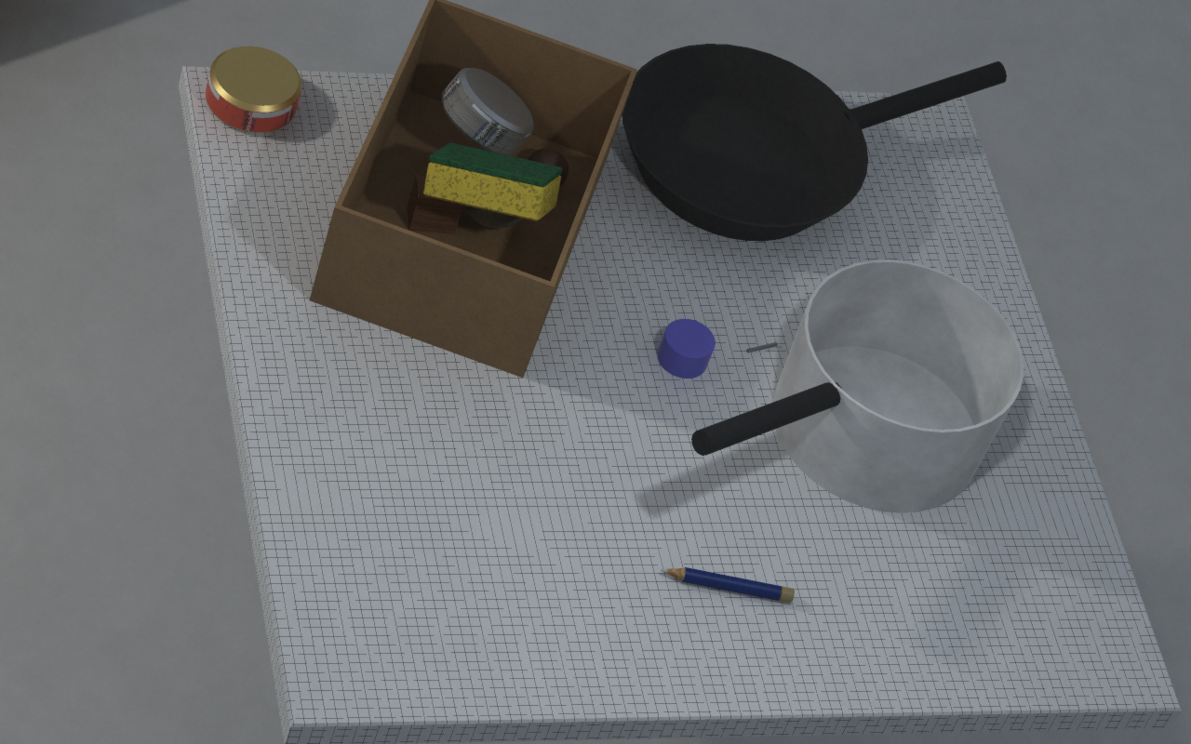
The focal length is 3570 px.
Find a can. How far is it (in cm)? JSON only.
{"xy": [487, 111], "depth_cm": 319.4}
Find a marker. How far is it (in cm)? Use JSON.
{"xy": [732, 584], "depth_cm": 302.9}
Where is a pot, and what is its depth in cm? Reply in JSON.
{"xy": [899, 373], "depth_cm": 325.2}
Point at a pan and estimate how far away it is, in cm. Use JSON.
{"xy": [759, 137], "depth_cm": 341.6}
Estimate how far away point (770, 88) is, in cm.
344.2
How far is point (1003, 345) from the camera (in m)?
3.173
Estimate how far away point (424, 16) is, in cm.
324.2
